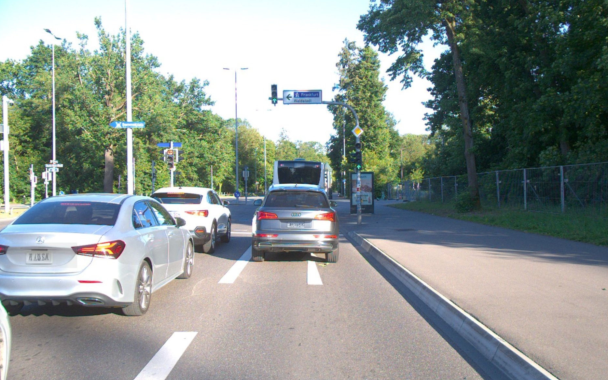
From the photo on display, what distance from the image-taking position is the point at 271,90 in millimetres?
23251

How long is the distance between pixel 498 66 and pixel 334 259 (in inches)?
830

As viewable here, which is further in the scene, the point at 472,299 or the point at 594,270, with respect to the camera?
the point at 594,270

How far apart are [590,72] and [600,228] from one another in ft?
37.5

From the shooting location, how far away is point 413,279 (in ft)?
28.1

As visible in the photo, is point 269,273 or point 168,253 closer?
point 168,253

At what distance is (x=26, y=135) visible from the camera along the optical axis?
7400cm

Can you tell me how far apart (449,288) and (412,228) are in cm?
1166

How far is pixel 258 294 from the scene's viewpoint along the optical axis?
25.5 feet

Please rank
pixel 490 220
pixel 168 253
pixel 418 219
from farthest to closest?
pixel 418 219, pixel 490 220, pixel 168 253

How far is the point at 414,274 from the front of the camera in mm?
8678

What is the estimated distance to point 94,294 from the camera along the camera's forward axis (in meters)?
5.61

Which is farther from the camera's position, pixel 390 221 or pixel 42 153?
pixel 42 153

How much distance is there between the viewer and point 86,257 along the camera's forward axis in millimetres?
5671

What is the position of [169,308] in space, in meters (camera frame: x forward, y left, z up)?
(6.82, 1.73, -1.46)

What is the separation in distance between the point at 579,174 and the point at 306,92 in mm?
11710

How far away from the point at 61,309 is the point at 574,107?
21.1m

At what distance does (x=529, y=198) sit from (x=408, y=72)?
9200 millimetres

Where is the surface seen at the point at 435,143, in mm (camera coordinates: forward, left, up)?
(43668, -10988, 3672)

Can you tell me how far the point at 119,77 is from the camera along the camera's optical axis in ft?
178

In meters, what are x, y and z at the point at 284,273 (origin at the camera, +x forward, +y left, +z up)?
(9.74, 0.36, -1.48)

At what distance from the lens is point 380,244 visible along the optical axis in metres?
13.4

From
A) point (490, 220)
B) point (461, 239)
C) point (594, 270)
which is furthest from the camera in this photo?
point (490, 220)
